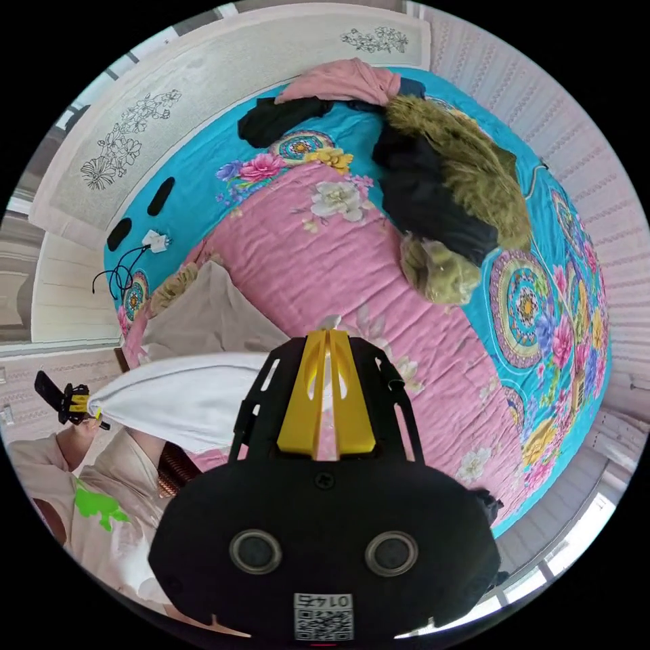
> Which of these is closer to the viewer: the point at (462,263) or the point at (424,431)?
the point at (462,263)
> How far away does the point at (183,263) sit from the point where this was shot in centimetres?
40.7 centimetres
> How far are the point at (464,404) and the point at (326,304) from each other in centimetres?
39.9 centimetres
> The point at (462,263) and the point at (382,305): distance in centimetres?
17.3 centimetres
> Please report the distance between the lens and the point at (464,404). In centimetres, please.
35.9 centimetres
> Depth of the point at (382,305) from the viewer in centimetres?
36.9 centimetres
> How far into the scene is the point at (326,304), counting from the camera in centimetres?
37.5 centimetres
